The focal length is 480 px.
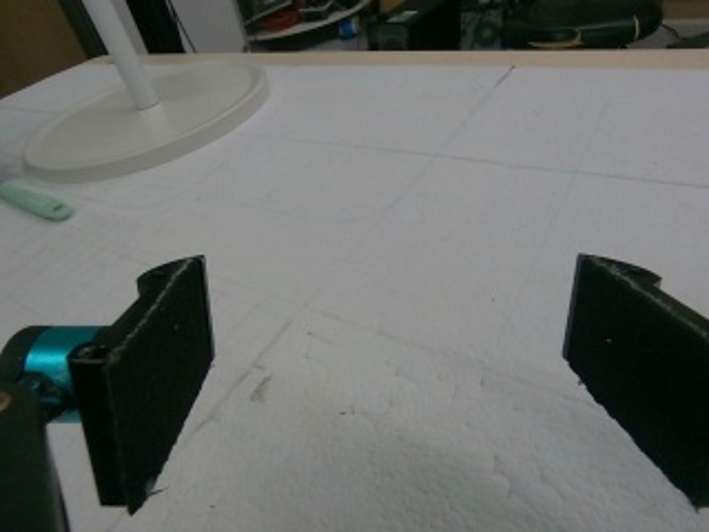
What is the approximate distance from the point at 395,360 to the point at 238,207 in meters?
0.143

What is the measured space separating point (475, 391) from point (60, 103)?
55.8 centimetres

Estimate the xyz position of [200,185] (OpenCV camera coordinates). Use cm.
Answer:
(-9.5, -5.0, 29.4)

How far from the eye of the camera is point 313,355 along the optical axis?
0.566 ft

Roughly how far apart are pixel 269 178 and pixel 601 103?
194 mm

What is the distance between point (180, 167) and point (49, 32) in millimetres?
1592

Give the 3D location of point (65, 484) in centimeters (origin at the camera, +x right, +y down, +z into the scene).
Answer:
(-9.0, 6.8, 14.5)

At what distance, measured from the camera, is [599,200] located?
0.209 metres

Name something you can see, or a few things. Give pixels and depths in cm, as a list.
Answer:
- utensil (36, 202): 31.4 cm

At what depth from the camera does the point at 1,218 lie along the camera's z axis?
317mm

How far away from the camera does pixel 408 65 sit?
383mm

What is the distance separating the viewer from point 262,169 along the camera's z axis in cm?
29.3

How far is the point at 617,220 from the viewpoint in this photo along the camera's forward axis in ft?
0.646

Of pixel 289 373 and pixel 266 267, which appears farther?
pixel 266 267

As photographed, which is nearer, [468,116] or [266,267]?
[266,267]

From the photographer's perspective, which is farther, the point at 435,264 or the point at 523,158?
the point at 523,158

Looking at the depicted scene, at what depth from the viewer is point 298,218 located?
24.4 centimetres

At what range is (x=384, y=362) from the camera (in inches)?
6.47
